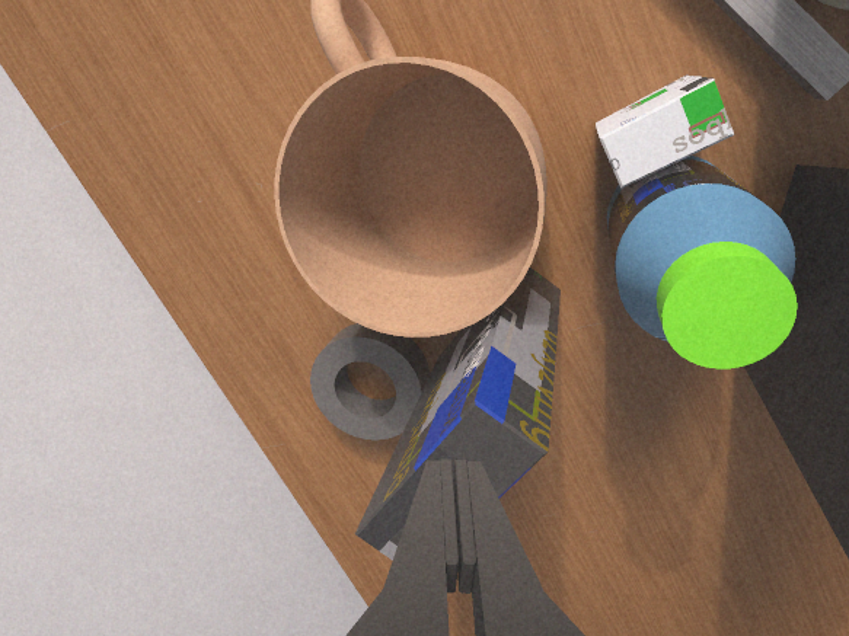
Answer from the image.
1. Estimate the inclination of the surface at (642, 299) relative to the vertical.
26°
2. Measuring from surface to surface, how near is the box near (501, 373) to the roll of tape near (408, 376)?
0.7 centimeters
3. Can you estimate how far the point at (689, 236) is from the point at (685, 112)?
4.8 centimeters
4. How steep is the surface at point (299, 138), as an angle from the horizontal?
89°
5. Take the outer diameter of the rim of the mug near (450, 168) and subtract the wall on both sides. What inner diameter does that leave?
8.6 centimeters
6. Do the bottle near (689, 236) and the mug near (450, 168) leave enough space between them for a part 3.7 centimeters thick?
nope
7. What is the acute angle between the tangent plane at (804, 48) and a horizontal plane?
0°
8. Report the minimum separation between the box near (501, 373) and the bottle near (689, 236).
2.9 centimeters
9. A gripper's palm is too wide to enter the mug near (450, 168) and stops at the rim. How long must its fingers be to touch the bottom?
7.3 centimeters
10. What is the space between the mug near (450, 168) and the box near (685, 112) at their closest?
1.8 centimeters
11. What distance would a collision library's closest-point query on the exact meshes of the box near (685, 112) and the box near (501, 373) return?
5.4 centimeters
